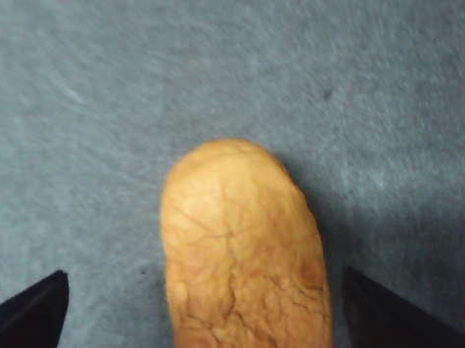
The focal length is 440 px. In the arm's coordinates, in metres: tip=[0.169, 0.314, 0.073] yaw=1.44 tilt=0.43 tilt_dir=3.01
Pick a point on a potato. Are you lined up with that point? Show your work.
Potato: pixel (247, 287)
Going straight down, the gripper lands at: (207, 278)
Error right in the picture ≈ 0.012 m
Error up in the picture ≈ -0.002 m
Picture right, in the arm's axes = (cos(yaw), sin(yaw)) = (cos(1.44), sin(1.44)) = (0.130, 0.991)
Picture up, in the arm's axes = (-sin(yaw), cos(yaw)) = (-0.991, 0.130)
Move = error right × picture right + error up × picture up = 0.012 × (0.130, 0.991) + (-0.002) × (-0.991, 0.130) = (0.004, 0.012) m
Target = tip + move = (0.169, 0.314) + (0.004, 0.012) = (0.173, 0.326) m
Length of the move = √(0.004² + 0.012²) = 0.013 m
Lined up (within 0.02 m)? 0.013 < 0.02, so yes
